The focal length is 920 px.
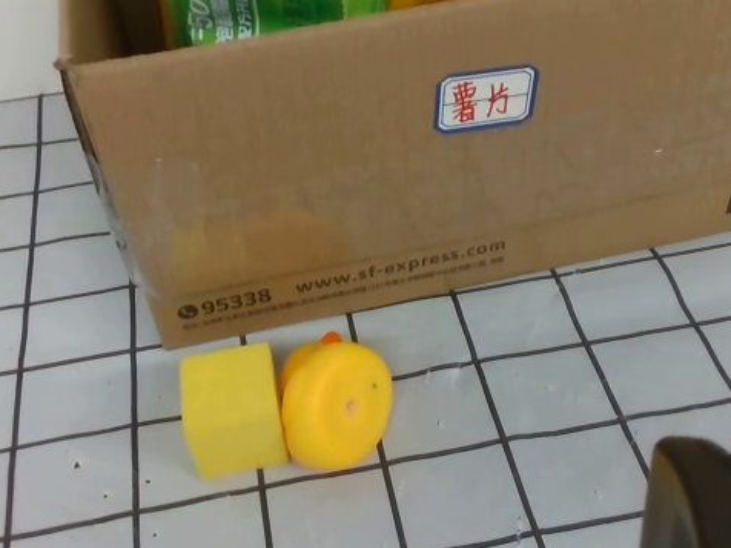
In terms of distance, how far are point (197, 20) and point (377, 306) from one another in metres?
0.145

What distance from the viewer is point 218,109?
31.3 centimetres

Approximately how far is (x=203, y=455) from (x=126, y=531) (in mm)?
41

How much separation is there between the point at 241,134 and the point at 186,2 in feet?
0.233

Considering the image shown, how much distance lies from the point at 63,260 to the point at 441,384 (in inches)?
7.81

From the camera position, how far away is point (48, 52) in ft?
1.741

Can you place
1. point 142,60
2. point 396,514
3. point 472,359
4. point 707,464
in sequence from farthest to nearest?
point 472,359, point 396,514, point 142,60, point 707,464

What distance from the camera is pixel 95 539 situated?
35.0 centimetres

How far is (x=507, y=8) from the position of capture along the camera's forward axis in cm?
31.4

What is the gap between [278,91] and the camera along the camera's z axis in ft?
1.030

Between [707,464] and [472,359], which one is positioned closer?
[707,464]

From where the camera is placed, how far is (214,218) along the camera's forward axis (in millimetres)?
349

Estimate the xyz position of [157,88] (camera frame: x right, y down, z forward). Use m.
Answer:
(-0.068, -0.061, 0.302)

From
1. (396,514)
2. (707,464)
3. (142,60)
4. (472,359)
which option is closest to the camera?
(707,464)

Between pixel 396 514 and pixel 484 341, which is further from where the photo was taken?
pixel 484 341

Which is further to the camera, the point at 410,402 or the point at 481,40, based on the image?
the point at 410,402

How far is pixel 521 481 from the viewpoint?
0.357m

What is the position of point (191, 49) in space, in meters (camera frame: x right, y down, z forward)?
(-0.056, -0.073, 0.300)

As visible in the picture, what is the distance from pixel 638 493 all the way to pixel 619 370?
0.188 feet

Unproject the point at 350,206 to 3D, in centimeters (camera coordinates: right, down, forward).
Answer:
(-0.6, -2.7, 36.2)

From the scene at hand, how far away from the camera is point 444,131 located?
1.129ft

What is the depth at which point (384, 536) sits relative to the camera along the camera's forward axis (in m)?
0.345
